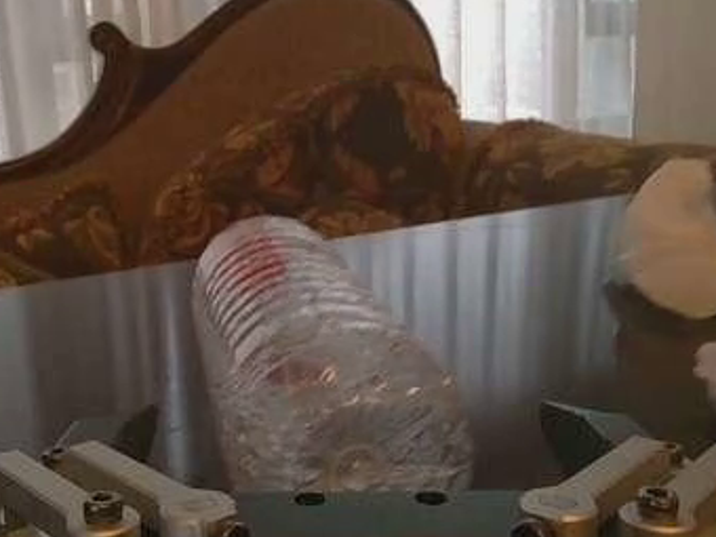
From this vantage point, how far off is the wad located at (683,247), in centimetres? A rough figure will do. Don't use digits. forty-two centimetres
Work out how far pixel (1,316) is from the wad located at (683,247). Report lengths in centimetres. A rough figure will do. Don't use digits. thirty-three centimetres
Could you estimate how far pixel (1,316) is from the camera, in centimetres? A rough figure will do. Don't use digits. thirty-nine centimetres
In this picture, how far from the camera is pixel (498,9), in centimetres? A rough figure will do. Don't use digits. two hundred eighty-three centimetres
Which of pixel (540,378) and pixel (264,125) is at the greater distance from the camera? pixel (264,125)
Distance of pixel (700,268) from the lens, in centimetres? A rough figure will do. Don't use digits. forty-one centimetres
